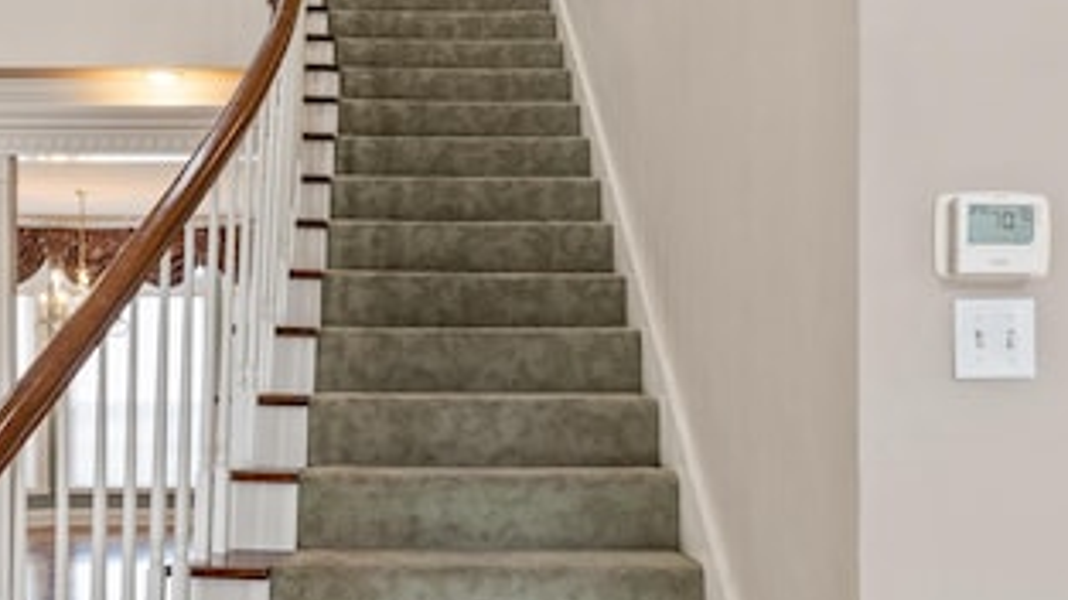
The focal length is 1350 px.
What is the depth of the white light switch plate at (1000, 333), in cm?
195.5
